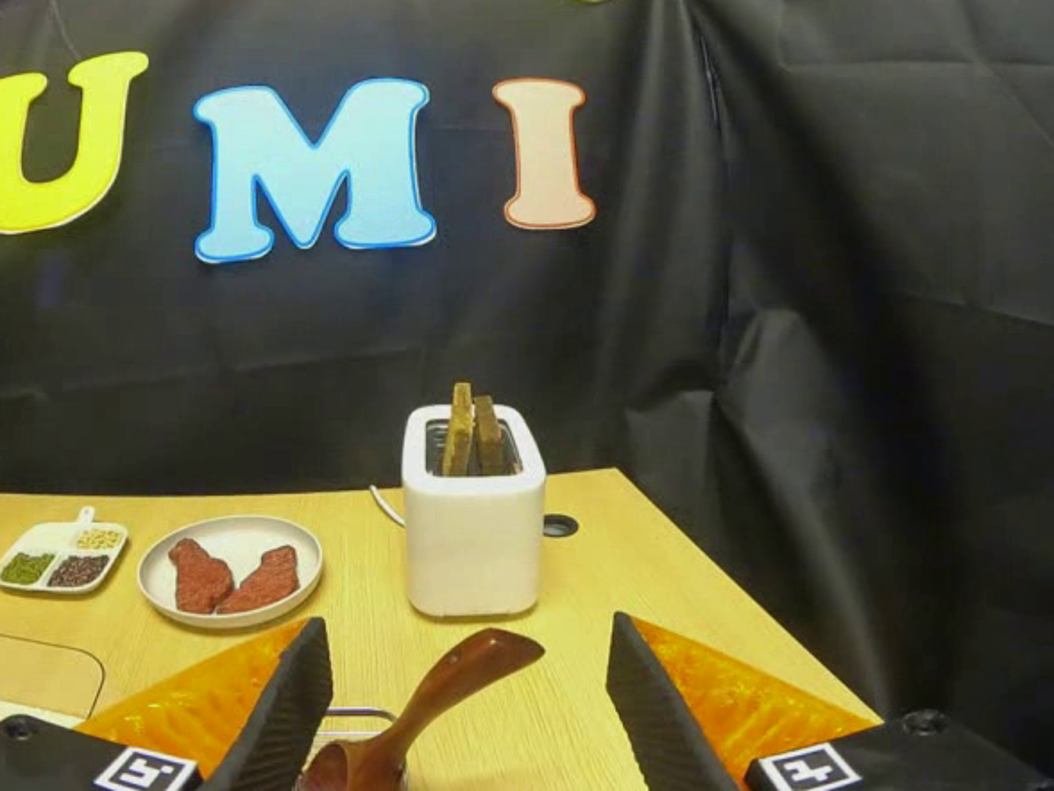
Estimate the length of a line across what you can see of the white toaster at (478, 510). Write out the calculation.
Real size ≈ 11.1 cm
Endpoints: (407, 510), (543, 510)
Size in the image = 543 - 407 = 136 px
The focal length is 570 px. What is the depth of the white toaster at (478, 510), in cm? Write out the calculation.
Depth = focal length · real size / size in the image = 570 · 11.1 / 136 = 46.5 cm
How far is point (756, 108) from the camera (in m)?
0.766
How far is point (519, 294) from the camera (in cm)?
93.0
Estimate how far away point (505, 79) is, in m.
0.838
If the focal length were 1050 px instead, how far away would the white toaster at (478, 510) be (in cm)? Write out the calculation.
Depth = focal length · real size / size in the image = 1050 · 11.1 / 136 = 85.7 cm
